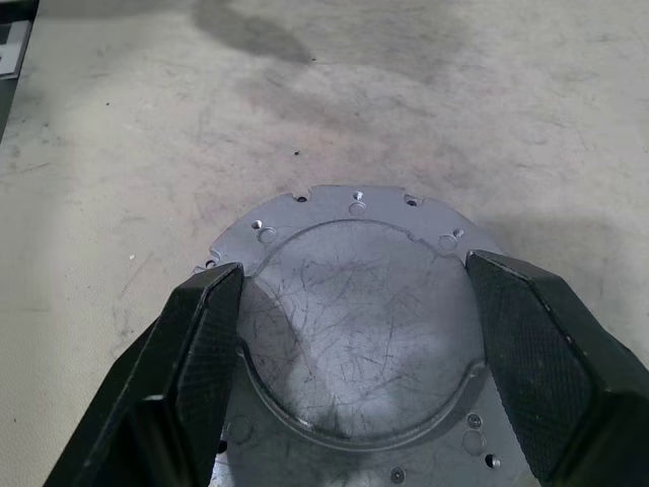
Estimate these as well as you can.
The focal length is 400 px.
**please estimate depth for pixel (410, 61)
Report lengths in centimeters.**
19.8 centimeters

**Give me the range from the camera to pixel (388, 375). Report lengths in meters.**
0.091 meters

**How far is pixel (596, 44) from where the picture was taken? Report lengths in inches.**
7.8 inches

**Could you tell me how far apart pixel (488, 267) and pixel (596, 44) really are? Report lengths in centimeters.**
17.9 centimeters

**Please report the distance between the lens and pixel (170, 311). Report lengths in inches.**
2.9 inches

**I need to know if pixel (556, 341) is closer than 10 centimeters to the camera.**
Yep

